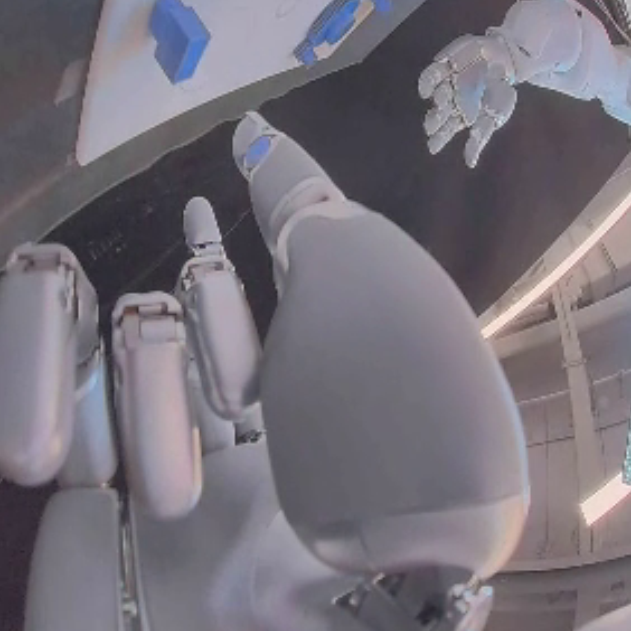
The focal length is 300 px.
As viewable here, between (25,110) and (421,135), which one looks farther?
(421,135)

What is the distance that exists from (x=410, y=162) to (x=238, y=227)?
0.672 m

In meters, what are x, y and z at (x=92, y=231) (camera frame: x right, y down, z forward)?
(-0.501, -0.138, 0.550)

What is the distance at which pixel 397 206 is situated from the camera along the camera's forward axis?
112.0 cm

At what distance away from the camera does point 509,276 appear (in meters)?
1.241

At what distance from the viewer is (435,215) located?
3.706 ft

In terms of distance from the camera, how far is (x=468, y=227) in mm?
1145

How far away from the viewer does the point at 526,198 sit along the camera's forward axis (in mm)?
1073

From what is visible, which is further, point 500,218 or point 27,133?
point 500,218

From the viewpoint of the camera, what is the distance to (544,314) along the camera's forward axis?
2.800m

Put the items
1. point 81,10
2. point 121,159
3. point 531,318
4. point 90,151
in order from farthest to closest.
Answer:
1. point 531,318
2. point 121,159
3. point 90,151
4. point 81,10

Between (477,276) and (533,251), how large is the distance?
0.298 m

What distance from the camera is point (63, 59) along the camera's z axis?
2.66 inches

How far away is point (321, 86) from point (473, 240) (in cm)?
79.4

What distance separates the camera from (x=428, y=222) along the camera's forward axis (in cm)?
114.4

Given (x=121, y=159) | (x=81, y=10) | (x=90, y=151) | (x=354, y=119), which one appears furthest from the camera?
(x=354, y=119)

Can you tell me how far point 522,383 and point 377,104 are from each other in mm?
2747

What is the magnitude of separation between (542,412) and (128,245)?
3.211m

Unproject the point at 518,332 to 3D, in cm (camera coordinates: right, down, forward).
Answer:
(224.0, 21.2, 296.6)

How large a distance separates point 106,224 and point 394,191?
96.9cm

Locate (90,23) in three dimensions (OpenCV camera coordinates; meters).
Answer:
(-0.078, -0.080, 0.065)

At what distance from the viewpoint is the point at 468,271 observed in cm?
123.8

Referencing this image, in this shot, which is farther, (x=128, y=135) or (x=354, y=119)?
(x=354, y=119)
